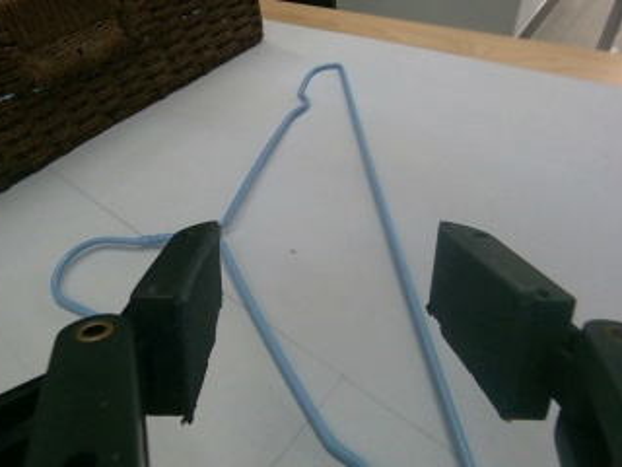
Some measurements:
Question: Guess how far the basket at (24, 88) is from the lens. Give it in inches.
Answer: 11.3 inches

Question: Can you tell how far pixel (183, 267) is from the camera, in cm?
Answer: 7.9 centimeters

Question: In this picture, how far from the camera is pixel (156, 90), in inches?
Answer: 14.5 inches

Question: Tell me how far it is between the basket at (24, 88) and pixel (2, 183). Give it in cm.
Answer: 7.2 centimeters

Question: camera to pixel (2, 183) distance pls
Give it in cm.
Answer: 30.0 centimeters

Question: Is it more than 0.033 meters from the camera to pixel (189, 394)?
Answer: Yes

